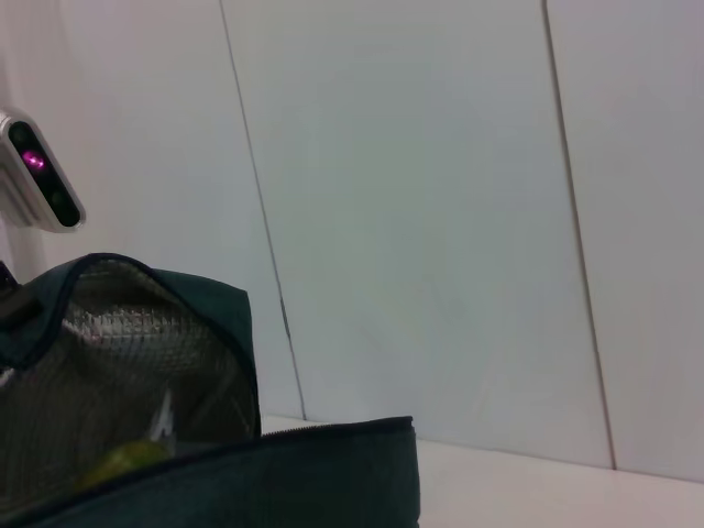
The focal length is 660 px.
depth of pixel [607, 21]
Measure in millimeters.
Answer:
around 473 mm
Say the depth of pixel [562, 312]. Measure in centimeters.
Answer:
around 53.8 cm
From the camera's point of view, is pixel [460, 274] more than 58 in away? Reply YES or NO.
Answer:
NO
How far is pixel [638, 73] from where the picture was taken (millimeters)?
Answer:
around 466 mm
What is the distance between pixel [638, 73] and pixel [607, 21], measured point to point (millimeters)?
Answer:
around 43 mm
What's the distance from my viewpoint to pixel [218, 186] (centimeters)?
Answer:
around 80.7 cm
